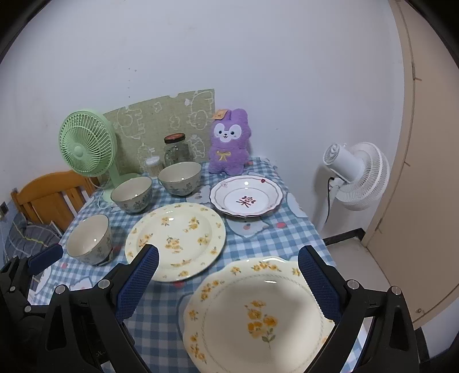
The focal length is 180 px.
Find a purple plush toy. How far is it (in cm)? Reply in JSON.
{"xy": [230, 132], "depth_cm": 52.9}
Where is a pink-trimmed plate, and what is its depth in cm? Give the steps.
Pixel: (244, 196)
Opposite edges: (210, 196), (282, 196)
Size in the image = 282 - 210 = 72 px
True size ≈ 17.5 cm
Distance = focal length · true size / size in the image = 180 · 17.5 / 72 = 43.8 cm
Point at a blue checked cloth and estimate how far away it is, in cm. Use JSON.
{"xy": [283, 232], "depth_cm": 35.3}
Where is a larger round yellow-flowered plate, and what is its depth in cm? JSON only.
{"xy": [188, 233], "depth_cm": 36.6}
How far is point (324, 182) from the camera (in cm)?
79.5
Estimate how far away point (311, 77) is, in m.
0.513
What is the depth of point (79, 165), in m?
0.380
